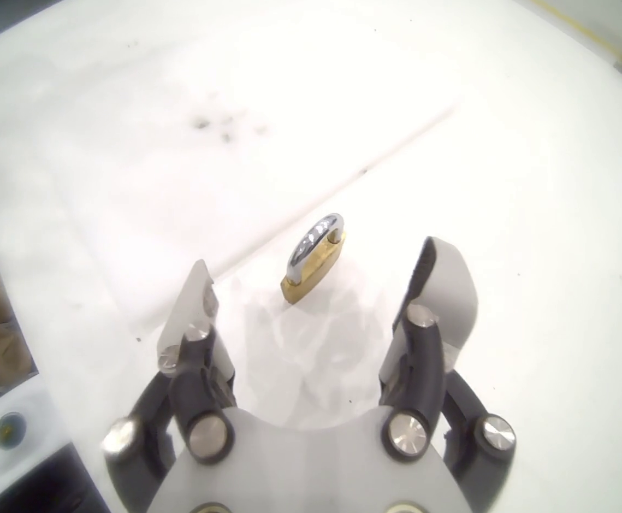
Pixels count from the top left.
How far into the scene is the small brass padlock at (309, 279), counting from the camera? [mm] 150 millimeters
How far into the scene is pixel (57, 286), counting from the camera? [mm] 162 millimeters
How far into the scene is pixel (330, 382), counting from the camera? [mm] 147 millimeters
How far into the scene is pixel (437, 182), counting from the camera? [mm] 195 millimeters
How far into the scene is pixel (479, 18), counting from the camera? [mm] 279 millimeters
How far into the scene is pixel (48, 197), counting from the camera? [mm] 184 millimeters
